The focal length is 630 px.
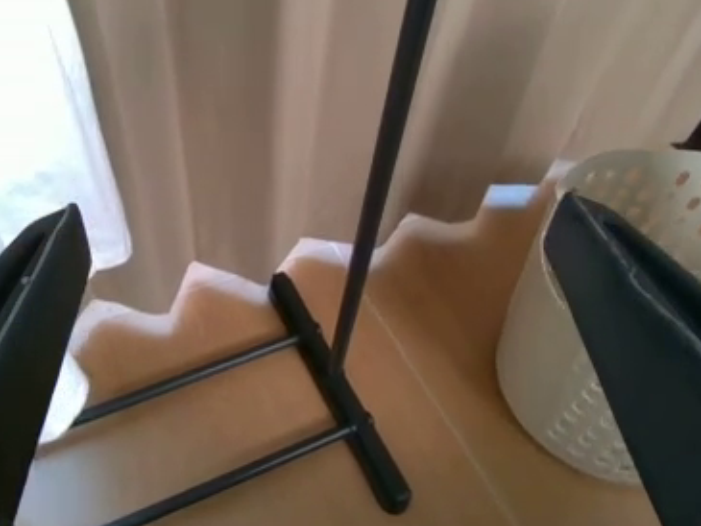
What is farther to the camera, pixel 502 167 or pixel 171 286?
pixel 502 167

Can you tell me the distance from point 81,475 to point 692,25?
1.209 m

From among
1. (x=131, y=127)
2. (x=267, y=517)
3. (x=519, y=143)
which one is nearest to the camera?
(x=131, y=127)

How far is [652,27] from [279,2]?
69.7 centimetres

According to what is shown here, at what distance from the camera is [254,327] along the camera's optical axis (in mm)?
1027

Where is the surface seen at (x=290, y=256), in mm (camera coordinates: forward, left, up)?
(1112, 111, 13)

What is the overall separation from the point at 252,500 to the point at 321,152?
0.511 m

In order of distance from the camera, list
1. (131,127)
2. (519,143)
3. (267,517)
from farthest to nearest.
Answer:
(519,143), (267,517), (131,127)

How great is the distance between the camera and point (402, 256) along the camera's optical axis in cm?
117.0

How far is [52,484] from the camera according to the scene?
0.815 metres

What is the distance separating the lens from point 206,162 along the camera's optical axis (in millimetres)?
855

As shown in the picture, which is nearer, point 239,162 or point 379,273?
point 239,162

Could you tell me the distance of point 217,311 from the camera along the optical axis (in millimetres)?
1037

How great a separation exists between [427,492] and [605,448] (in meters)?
0.237

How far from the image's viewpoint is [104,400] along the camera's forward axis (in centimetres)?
90.2

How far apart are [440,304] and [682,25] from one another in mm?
615

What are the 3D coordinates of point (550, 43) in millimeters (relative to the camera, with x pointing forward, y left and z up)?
(958, -289, 325)

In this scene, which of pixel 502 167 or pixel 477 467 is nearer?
pixel 477 467

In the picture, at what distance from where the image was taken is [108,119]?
24.90 inches

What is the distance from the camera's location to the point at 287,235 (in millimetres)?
1035

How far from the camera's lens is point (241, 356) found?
0.974 meters

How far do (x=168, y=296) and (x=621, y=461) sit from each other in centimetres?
66.9

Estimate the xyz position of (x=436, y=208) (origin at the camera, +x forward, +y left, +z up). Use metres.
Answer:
(1.169, -0.150, 0.101)
